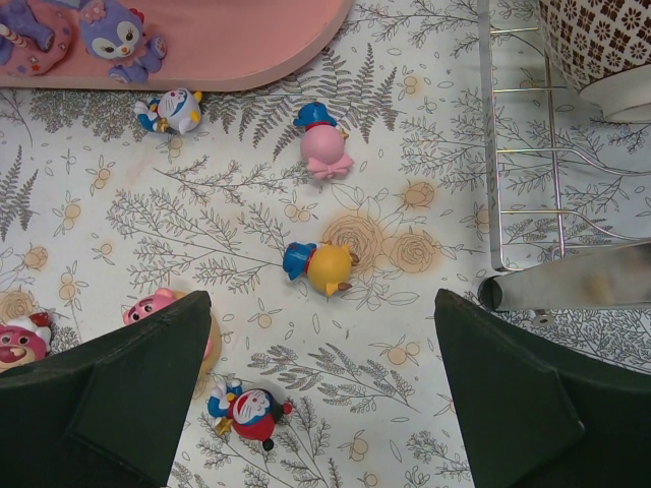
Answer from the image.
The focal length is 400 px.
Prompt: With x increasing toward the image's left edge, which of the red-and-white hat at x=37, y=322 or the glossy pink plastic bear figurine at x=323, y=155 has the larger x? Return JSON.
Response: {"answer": "the red-and-white hat"}

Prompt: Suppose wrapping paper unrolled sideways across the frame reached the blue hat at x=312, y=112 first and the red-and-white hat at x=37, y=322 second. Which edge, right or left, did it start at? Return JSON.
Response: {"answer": "right"}

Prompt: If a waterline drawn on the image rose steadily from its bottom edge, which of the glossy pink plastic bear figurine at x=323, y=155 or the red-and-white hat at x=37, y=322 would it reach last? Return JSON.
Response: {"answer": "the glossy pink plastic bear figurine"}

